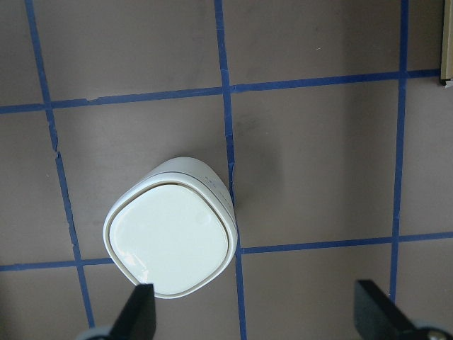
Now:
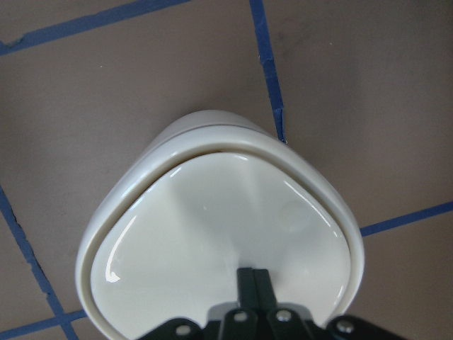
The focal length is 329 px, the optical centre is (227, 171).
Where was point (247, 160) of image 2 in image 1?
[186, 191]
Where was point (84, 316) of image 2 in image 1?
[91, 264]
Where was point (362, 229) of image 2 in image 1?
[274, 246]
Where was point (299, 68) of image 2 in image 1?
[246, 143]
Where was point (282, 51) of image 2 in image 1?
[238, 132]
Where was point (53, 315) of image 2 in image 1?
[74, 259]
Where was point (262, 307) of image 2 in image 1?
on the gripper
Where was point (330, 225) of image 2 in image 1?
[217, 227]
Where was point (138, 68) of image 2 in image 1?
[156, 126]
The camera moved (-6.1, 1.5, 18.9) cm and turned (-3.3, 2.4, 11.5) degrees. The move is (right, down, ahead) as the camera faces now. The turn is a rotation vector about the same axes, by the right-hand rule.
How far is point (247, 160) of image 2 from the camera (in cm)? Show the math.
Same point in image 1: (186, 191)
Lens distortion: small
Corrected for the turn = (186, 191) rotated by (3.3, -2.4, -11.5) degrees = (175, 181)
Shift in x = 175 - 247 = -72 px
Pixels from centre = 175 - 227 = -52 px
Depth = (focal length * move right - pixels from centre * move ahead) / shift = (329 * (-6.1) - (-52) * 18.9) / (-72) = (-2006.9 - (-982.8)) / (-72) = -1024.1 / (-72) = 14.2 cm
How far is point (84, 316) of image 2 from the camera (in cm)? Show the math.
Same point in image 1: (91, 264)
Lens distortion: small
Corrected for the turn = (91, 264) rotated by (3.3, -2.4, -11.5) degrees = (97, 272)
Shift in y = 272 - 316 = -44 px
Pixels from centre = 272 - 171 = 101 px
Depth = (focal length * move down - pixels from centre * move ahead) / shift = (329 * 1.5 - 101 * 18.9) / (-44) = (493.5 - 1908.9) / (-44) = -1415.4 / (-44) = 32.2 cm
